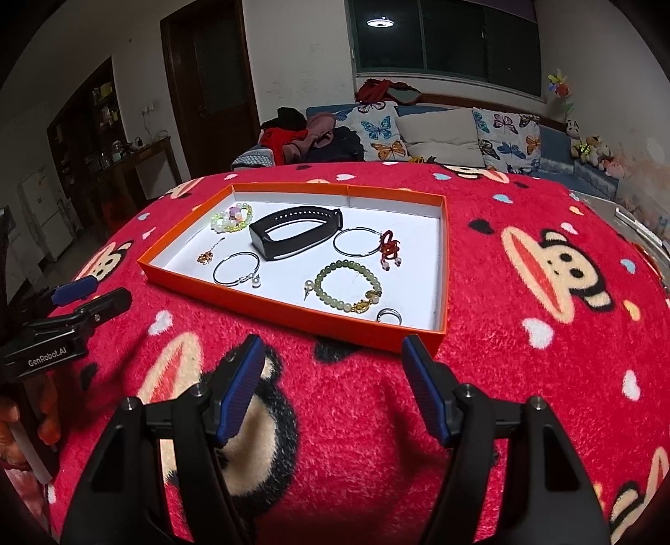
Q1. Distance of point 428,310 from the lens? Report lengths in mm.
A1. 181 mm

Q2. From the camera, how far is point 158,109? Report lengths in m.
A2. 1.675 m

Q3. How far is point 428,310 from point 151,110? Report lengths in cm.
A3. 293.1 cm

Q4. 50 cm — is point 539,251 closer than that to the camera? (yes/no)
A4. yes

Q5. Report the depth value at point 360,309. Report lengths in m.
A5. 0.186 m

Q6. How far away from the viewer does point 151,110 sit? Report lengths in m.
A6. 1.672 m

